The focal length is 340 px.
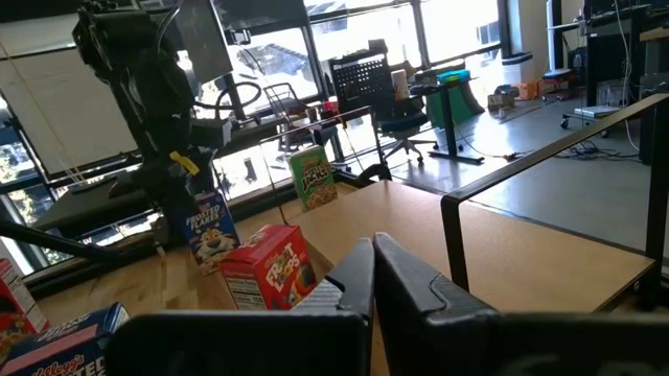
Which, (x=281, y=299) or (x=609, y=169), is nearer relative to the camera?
(x=281, y=299)

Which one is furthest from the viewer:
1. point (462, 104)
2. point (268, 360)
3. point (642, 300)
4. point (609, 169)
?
point (462, 104)

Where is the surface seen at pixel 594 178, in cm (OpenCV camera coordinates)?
(171.1, -7.1, 226.9)

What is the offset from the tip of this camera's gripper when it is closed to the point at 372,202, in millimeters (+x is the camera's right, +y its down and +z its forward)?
(40, 3, 434)

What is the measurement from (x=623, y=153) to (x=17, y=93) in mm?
4458

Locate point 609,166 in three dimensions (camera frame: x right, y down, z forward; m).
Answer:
(1.898, -0.155, 2.369)

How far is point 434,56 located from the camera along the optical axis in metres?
4.470

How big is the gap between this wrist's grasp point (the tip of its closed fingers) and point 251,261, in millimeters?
198

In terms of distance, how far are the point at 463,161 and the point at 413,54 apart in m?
1.868

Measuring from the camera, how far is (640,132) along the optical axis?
235.7cm

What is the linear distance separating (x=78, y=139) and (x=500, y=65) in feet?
16.343

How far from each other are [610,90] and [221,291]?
396.8 cm

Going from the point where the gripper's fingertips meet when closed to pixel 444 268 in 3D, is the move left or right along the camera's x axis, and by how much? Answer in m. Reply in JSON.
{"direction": "right", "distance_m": 0.091}

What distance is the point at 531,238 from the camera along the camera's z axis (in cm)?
34.3

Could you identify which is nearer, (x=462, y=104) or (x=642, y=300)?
(x=642, y=300)

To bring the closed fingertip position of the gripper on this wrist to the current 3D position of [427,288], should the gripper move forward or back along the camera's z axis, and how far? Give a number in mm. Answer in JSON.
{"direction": "back", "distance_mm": 41}

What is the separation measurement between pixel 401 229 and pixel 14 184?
11.476 ft

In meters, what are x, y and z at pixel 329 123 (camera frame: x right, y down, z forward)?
(-0.080, -0.476, 2.491)

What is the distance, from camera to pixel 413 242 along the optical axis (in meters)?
0.396

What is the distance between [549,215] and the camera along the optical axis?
6.540 ft

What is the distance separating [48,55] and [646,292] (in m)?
3.394

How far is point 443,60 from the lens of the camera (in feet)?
14.889

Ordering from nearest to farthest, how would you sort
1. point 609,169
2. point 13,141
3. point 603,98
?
point 609,169, point 13,141, point 603,98

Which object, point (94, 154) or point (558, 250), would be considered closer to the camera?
point (558, 250)

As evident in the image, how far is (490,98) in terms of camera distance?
448.4 cm

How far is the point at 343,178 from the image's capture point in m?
0.825

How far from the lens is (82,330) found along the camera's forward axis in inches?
9.40
